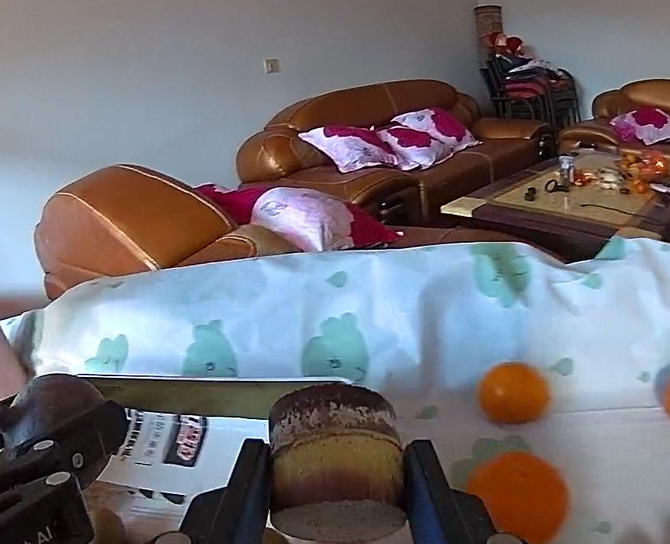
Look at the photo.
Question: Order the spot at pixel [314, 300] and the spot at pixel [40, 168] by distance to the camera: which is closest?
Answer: It's the spot at pixel [314, 300].

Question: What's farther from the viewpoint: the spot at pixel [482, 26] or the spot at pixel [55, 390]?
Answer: The spot at pixel [482, 26] is more distant.

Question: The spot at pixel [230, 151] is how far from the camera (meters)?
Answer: Estimated at 2.67m.

